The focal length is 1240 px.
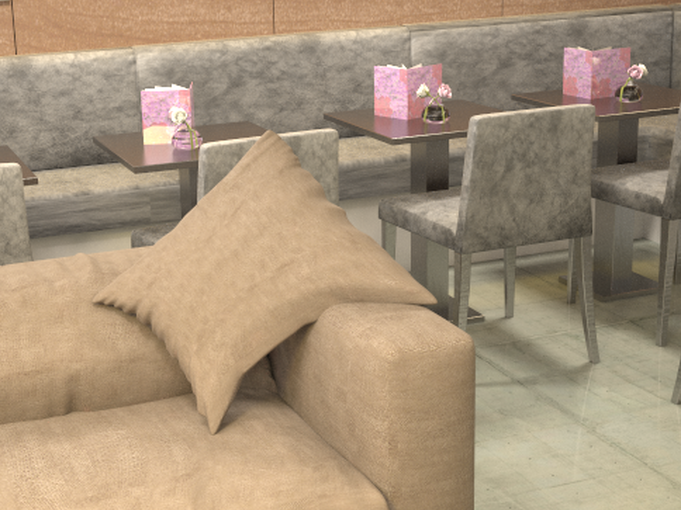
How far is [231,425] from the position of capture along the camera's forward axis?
228cm

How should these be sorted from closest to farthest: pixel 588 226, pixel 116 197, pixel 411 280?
pixel 411 280
pixel 588 226
pixel 116 197

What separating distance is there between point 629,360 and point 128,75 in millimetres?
1901

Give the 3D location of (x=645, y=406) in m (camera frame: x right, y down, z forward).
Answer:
(0.80, 0.40, 3.38)

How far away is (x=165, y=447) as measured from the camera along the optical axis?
2194 millimetres

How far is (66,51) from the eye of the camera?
421 cm

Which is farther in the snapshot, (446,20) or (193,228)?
(446,20)

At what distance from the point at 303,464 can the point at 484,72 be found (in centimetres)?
295

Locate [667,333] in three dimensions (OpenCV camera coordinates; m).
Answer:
(0.99, 0.24, 3.91)

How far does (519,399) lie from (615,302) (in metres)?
0.91

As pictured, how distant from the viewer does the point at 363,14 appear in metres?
4.74

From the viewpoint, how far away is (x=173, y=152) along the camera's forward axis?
3.48 m

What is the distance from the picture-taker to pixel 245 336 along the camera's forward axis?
225 cm

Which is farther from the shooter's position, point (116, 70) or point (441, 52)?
point (441, 52)

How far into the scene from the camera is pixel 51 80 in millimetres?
4146

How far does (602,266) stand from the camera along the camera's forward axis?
4.33 meters

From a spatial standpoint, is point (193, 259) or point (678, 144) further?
point (678, 144)

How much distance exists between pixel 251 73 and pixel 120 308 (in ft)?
7.23

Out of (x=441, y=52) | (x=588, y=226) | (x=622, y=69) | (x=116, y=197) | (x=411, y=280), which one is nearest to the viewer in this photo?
(x=411, y=280)

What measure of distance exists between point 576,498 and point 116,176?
6.36ft

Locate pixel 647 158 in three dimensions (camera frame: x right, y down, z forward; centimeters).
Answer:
(113, -36, 472)

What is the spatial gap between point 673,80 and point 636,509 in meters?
2.74

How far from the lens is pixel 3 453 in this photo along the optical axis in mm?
2171
